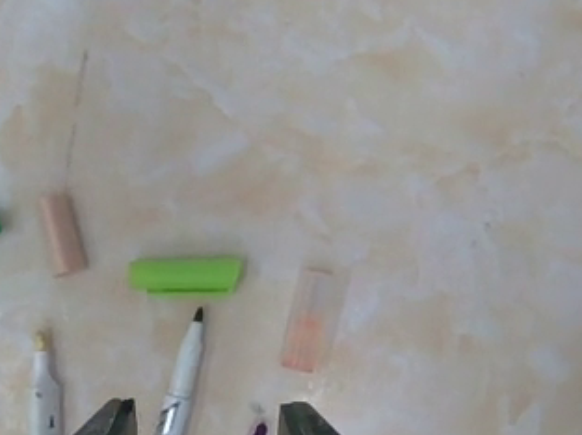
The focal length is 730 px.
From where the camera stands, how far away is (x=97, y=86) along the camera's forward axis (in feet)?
0.940

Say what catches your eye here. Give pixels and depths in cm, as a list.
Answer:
- light green cap [186, 274]: 27.2 cm

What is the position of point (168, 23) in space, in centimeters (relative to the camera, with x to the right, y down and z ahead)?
(-4.8, -7.5, 29.2)

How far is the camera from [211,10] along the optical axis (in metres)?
0.295

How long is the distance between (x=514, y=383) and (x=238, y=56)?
0.550 ft

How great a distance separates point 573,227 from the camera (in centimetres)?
29.9

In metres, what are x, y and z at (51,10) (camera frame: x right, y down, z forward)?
(-0.094, -0.080, 0.288)

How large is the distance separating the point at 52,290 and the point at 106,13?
0.361 ft

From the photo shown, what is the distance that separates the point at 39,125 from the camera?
0.926ft

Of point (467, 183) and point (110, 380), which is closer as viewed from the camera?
point (110, 380)

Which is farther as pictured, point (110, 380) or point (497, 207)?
point (497, 207)

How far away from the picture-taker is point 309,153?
292 millimetres

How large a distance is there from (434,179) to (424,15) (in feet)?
0.212

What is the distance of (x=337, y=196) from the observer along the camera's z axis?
0.954ft

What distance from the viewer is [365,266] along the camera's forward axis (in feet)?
0.946

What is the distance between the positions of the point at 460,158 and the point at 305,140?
6.1 cm

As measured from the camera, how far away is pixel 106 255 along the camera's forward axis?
0.913ft
